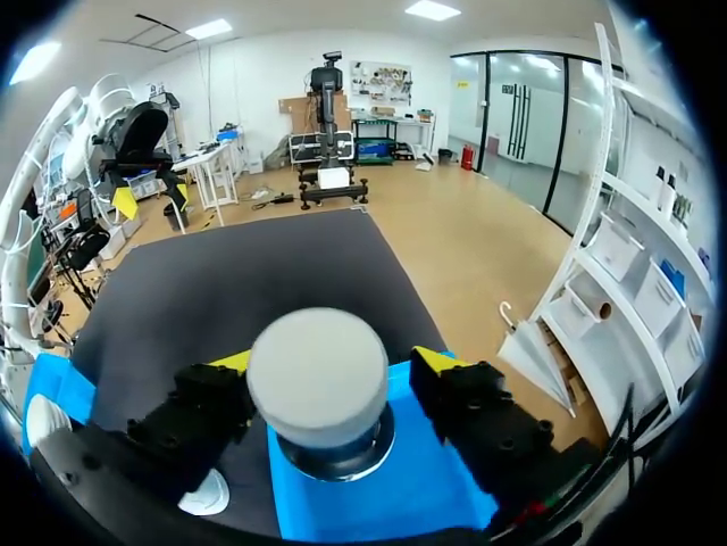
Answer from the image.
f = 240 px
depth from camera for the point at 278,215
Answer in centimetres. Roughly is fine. 225
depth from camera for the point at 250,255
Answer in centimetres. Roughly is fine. 44
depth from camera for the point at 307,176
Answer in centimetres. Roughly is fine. 264
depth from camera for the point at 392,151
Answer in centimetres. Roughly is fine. 370
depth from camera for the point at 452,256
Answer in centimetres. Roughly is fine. 170
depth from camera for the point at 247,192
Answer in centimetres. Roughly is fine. 278
